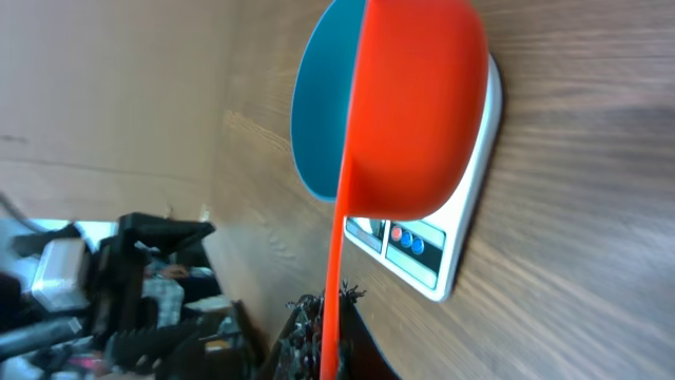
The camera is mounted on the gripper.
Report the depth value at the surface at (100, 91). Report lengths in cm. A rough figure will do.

Around 80 cm.

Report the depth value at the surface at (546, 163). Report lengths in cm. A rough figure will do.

Around 23 cm.

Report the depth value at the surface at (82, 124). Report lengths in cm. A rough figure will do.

Around 80 cm.

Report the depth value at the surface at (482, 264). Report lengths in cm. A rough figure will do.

Around 26 cm.

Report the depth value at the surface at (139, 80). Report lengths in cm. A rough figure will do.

Around 83 cm.

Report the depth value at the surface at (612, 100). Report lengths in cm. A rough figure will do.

Around 20 cm.

